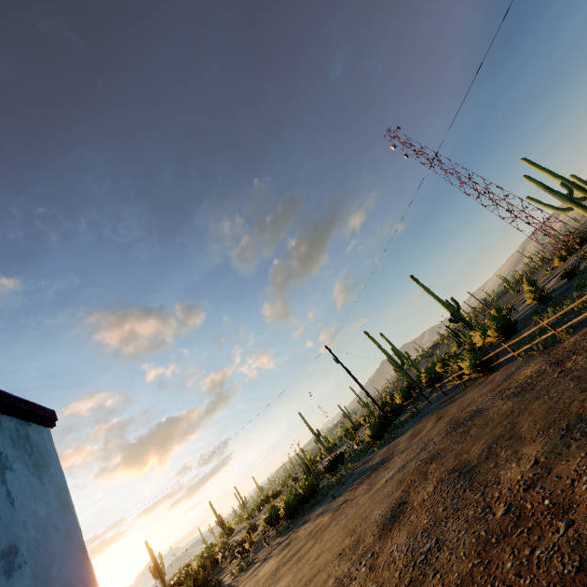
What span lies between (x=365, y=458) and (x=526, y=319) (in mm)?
16006

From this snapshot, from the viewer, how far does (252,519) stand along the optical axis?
66056mm

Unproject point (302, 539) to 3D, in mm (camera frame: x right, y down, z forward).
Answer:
(409, 11639, 13993)

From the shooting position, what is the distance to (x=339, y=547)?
8.57 meters

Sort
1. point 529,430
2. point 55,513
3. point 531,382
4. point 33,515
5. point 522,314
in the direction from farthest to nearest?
point 522,314, point 531,382, point 529,430, point 55,513, point 33,515

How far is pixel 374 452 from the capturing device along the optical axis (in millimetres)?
21234

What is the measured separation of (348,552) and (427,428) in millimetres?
9128

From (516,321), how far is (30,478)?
81.3ft

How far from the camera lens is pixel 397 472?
1101cm

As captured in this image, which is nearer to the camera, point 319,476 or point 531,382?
point 531,382

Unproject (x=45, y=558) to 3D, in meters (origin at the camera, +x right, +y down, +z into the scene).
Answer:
(-2.45, 2.62, 2.91)

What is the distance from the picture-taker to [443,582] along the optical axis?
4006 mm

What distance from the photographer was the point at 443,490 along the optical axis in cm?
644

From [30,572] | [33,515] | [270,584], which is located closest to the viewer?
[30,572]

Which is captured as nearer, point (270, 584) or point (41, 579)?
point (41, 579)

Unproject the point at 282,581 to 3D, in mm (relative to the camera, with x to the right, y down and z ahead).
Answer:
(-375, 9931, 10156)

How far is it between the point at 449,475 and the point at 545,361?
5.92m

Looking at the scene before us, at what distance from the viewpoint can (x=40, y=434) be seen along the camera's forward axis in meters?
3.96

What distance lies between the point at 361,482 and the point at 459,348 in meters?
58.3

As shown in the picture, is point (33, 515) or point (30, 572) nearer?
point (30, 572)

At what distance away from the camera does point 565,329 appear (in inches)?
456

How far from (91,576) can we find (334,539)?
29.2 ft

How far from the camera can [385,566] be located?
5.62 meters
